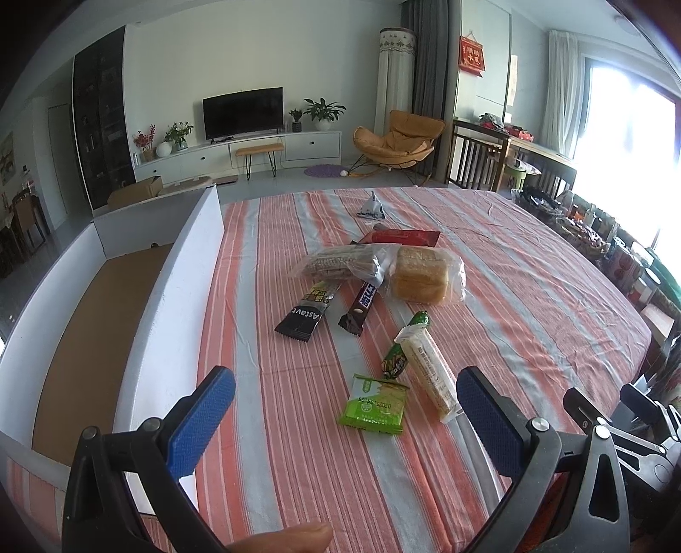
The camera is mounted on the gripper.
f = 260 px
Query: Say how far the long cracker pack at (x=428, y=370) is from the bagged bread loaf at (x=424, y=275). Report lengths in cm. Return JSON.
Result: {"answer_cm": 12.8}
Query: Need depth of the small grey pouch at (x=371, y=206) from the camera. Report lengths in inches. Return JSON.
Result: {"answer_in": 20.4}
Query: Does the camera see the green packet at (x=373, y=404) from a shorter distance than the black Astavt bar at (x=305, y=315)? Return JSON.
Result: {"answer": true}
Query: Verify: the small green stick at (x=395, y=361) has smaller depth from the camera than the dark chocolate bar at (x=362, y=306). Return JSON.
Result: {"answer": true}
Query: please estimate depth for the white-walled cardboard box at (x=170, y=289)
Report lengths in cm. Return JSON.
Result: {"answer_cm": 20.9}
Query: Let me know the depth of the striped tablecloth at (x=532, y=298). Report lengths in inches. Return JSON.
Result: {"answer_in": 14.0}
